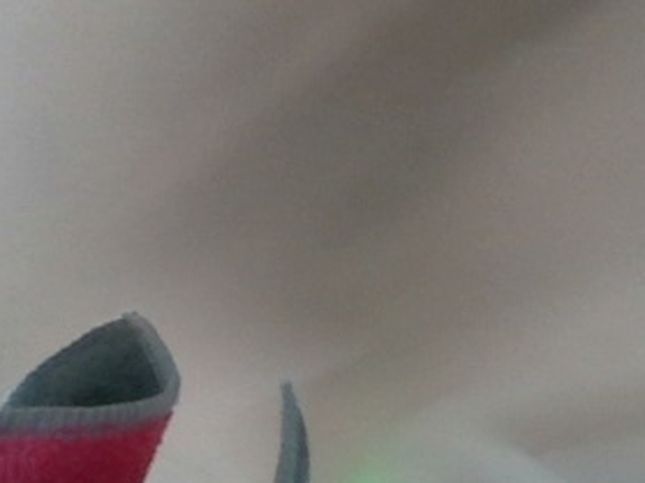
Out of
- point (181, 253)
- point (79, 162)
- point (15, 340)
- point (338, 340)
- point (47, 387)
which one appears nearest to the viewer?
point (47, 387)

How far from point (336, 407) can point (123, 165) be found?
287 mm

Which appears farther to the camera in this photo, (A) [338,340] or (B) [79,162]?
(A) [338,340]

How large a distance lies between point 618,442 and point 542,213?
0.258 m

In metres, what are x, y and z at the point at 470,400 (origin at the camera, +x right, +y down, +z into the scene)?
(0.112, 0.121, 0.686)

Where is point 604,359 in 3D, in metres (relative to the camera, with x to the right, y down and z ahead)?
(0.192, 0.080, 0.612)

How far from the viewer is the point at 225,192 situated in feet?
1.847

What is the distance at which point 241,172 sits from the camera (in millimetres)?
545

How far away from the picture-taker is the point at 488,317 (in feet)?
1.978

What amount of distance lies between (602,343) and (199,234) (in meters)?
0.278

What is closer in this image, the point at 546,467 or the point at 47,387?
the point at 47,387

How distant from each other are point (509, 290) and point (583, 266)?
0.169 feet

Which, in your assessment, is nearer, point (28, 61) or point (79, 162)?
point (28, 61)

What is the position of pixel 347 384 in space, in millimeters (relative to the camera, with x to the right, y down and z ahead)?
(20, 111, 705)

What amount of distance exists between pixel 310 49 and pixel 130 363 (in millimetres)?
288

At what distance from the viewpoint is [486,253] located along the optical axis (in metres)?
0.554

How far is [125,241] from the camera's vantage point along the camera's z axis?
0.624m

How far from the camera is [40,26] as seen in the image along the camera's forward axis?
491 mm

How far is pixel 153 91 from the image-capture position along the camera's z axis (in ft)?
1.671

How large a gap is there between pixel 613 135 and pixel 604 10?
3.05 inches

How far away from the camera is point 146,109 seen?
522mm

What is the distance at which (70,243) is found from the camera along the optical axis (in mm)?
641

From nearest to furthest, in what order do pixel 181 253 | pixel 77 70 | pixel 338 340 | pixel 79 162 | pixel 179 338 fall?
1. pixel 77 70
2. pixel 79 162
3. pixel 181 253
4. pixel 338 340
5. pixel 179 338
